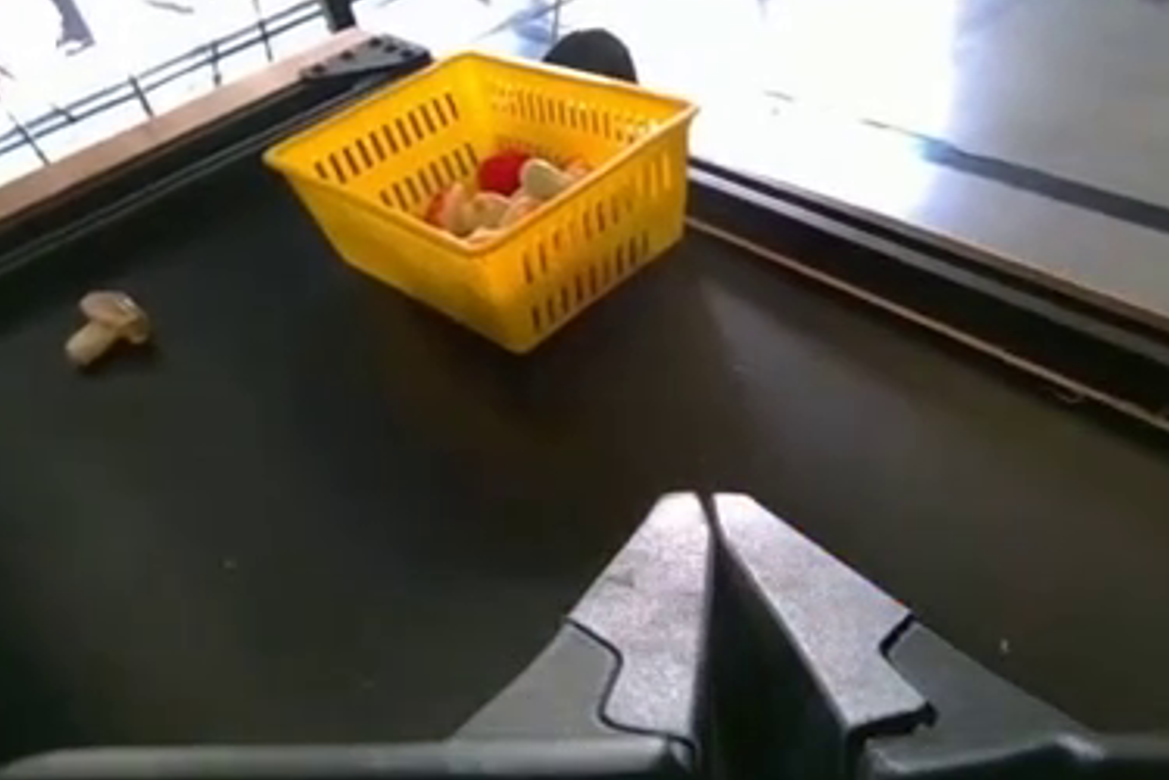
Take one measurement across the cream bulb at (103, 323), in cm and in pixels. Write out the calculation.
Physical size ~ 3.3 cm
Opposite edges: (69, 337), (141, 308)
Apparent size = sqrt((141 - 69)**2 + (337 - 308)**2) = 78 px
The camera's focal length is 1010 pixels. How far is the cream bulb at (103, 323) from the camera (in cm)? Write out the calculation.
Depth = focal length * physical size / apparent size = 1010 * 3.3 / 78 = 42.7 cm
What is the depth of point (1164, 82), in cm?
211.7
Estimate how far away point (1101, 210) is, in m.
1.811
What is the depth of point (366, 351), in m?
0.397
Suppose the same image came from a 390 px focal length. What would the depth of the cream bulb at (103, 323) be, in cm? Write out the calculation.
Depth = focal length * physical size / apparent size = 390 * 3.3 / 78 = 16.5 cm
